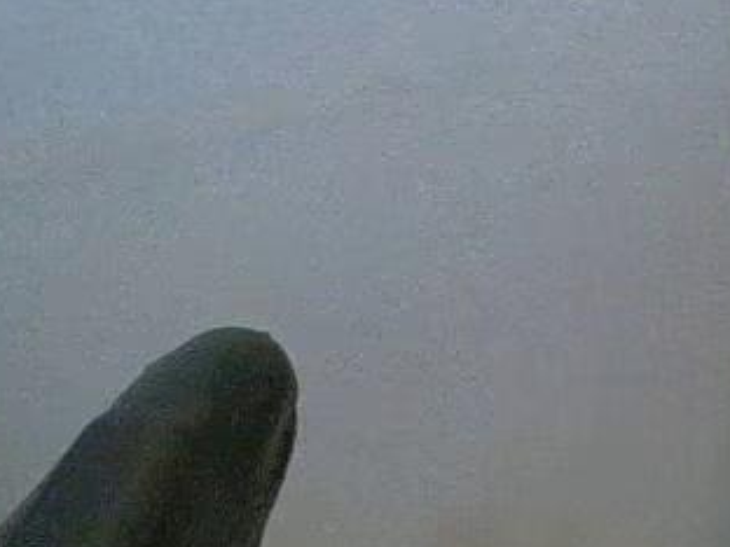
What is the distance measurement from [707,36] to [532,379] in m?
0.243

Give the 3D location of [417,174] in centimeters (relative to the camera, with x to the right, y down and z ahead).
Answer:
(3.0, -5.5, 53.0)

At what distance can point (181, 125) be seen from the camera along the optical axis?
18.84 inches

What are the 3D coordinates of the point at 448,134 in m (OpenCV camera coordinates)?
(0.047, -0.077, 0.525)

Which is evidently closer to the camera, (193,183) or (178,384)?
(178,384)

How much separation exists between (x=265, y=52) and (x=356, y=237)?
0.114 metres

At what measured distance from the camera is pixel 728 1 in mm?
544

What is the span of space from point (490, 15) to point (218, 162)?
0.528 feet

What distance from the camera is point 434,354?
58.4 cm

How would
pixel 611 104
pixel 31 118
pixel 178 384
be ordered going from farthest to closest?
pixel 611 104
pixel 31 118
pixel 178 384

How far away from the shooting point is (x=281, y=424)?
9.9cm

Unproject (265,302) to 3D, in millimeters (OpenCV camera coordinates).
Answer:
(-53, 16, 533)

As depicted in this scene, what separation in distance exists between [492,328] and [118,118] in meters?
0.254

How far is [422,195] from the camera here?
0.536 m

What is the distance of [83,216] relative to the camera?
0.483 m

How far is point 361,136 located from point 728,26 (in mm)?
236

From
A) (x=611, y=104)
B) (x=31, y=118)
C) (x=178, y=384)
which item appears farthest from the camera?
(x=611, y=104)

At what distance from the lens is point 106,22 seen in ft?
1.471

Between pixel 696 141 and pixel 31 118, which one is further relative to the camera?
pixel 696 141

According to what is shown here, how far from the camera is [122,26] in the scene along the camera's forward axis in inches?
17.75

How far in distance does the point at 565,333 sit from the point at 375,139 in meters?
0.194

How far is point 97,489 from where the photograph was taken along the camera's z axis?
0.071 meters
